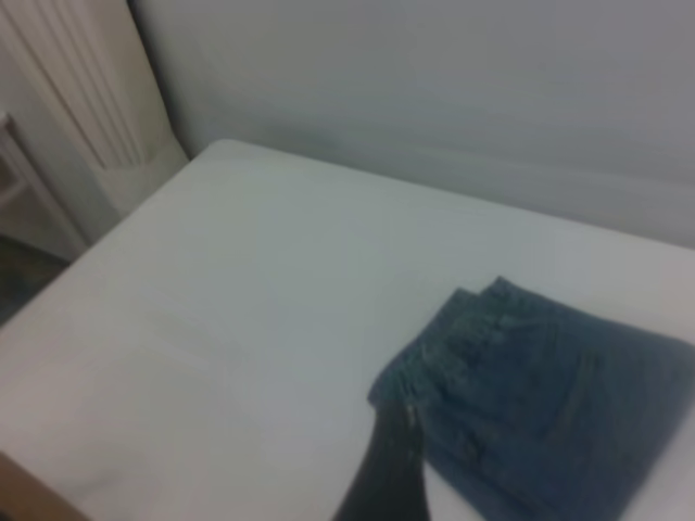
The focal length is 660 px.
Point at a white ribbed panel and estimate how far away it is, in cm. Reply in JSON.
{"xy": [75, 107], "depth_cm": 113.8}
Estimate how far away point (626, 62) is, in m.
0.74
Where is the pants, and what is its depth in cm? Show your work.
Pixel: (542, 413)
Edges: (390, 363), (657, 456)
Apparent size = sqrt((657 - 390)^2 + (456 - 363)^2) = 283 px
Physical size: about 27.4 cm
Depth = focal length * physical size / apparent size = 660 * 27.4 / 283 = 63.9 cm
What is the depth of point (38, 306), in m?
0.99
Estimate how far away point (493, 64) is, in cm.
83.9
